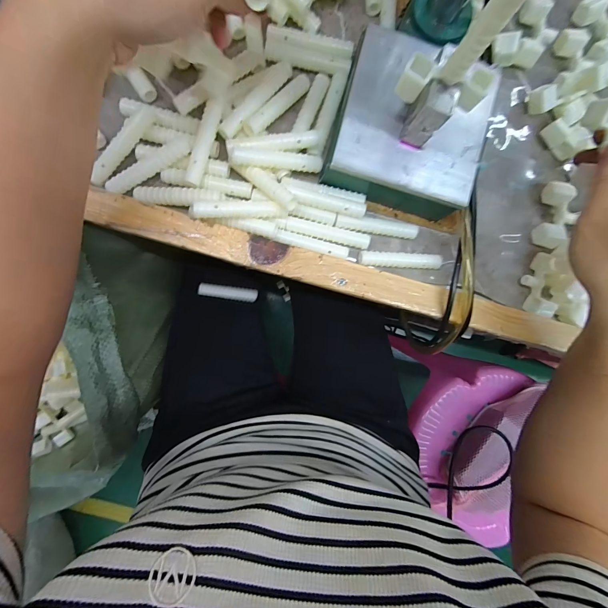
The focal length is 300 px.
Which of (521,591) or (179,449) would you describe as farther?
(179,449)

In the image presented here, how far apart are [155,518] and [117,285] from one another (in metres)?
0.333

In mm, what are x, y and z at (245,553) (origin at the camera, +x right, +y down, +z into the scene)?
(-37, 157, 190)

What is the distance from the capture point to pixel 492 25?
167 millimetres

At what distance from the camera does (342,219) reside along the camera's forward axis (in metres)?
0.284

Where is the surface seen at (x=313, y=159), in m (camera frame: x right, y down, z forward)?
(0.008, -0.131, 0.273)

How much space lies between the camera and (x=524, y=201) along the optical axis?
320 millimetres

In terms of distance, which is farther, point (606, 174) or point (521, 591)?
point (606, 174)

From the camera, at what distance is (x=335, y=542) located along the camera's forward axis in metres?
0.213

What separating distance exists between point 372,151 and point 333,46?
0.117 metres

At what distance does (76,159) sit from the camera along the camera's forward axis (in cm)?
17.1

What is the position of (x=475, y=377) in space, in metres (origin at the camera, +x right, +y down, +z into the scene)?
(0.317, 0.137, 0.561)

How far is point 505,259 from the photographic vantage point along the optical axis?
316 millimetres

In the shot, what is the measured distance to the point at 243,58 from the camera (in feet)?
0.877

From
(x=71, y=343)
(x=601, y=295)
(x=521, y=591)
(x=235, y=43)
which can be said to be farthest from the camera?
(x=71, y=343)

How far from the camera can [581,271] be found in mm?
219

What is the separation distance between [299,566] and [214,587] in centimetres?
5.5

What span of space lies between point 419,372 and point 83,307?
614mm

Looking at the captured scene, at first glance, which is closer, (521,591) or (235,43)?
(521,591)

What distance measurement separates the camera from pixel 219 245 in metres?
0.264

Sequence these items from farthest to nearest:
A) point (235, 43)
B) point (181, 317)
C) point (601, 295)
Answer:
point (181, 317)
point (235, 43)
point (601, 295)

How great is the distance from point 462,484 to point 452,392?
14.6 centimetres

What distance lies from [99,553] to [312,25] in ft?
1.385
